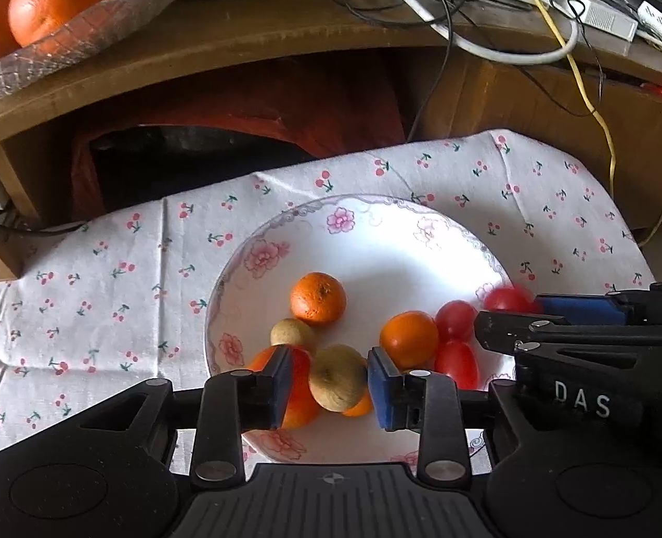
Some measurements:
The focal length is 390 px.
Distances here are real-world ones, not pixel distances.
- Distance (the spot at (566, 229), the spot at (621, 331)): 23.2 centimeters
- Distance (the spot at (278, 243), the spot at (385, 447)): 14.1 centimeters
- Distance (the spot at (569, 192), the spot at (346, 190)): 20.8 centimeters
- the spot at (566, 229) camera range: 28.9 centimeters
